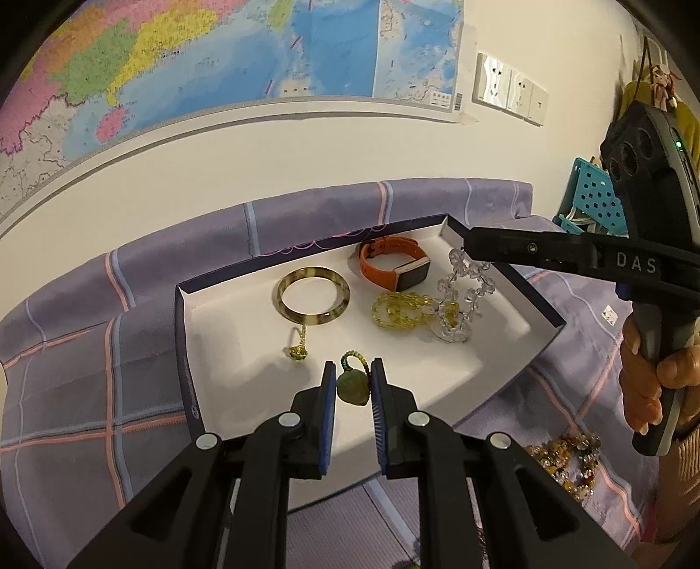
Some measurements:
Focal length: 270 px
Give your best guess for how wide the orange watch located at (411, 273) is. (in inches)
2.5 in
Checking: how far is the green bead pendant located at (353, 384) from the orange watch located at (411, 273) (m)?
0.137 m
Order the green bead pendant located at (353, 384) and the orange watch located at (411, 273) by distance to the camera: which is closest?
The green bead pendant
